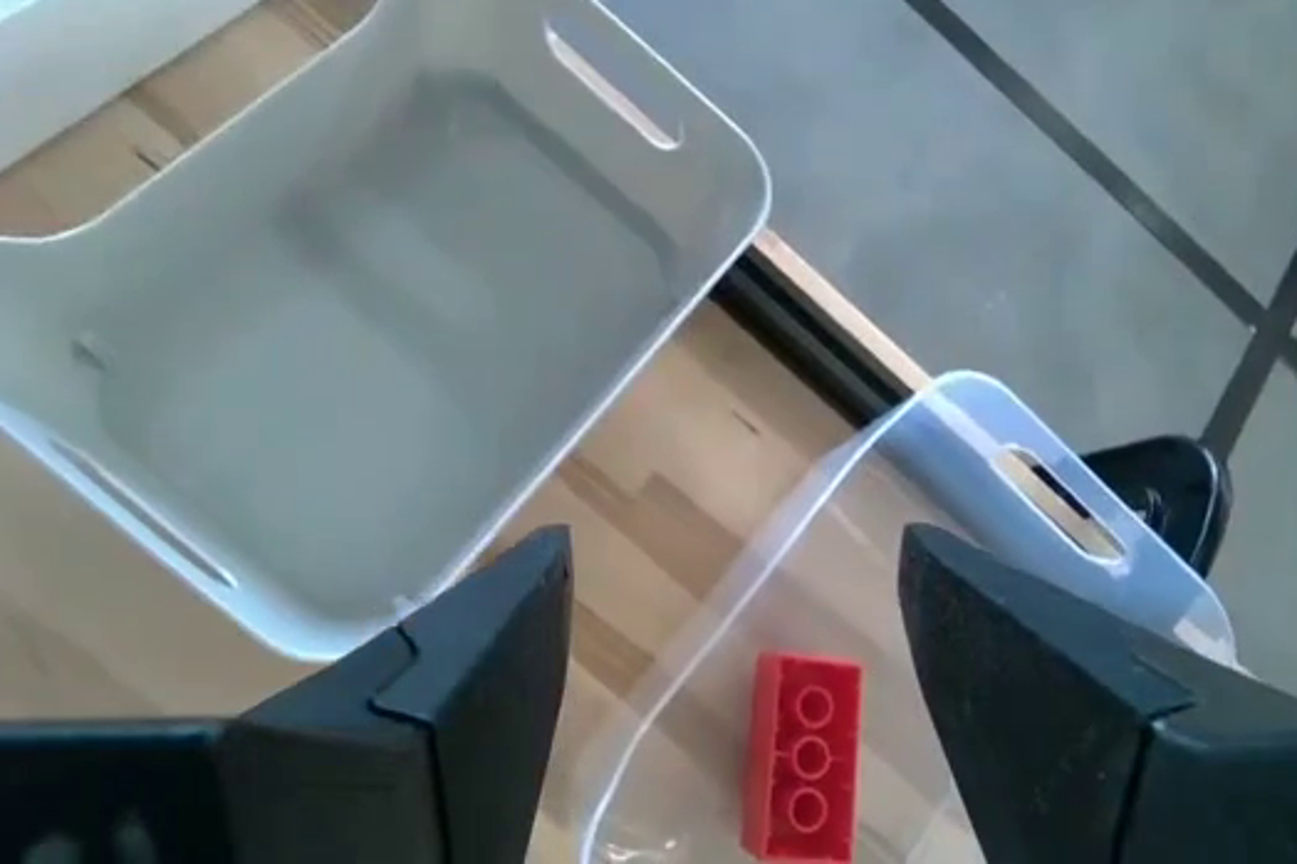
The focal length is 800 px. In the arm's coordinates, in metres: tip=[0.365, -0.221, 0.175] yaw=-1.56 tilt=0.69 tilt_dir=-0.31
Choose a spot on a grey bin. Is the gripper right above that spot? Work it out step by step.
Grey bin: pixel (332, 345)
Where the gripper would land: (566, 617)
Error right in the picture ≈ -0.085 m
Error up in the picture ≈ 0.089 m
Picture right, in the arm's axes = (cos(yaw), sin(yaw)) = (cos(-1.56), sin(-1.56)) = (0.011, -1.000)
Picture up, in the arm's axes = (-sin(yaw), cos(yaw)) = (1.000, 0.011)
Move = error right · picture right + error up · picture up = -0.085 · (0.011, -1.000) + 0.089 · (1.000, 0.011) = (0.088, 0.086) m
Target = tip + move = (0.365, -0.221) + (0.088, 0.086) = (0.453, -0.135) m
Distance to move = √(0.088² + 0.086²) = 0.123 m
Lined up (within 0.02 m)? 0.123 ≥ 0.02, so no
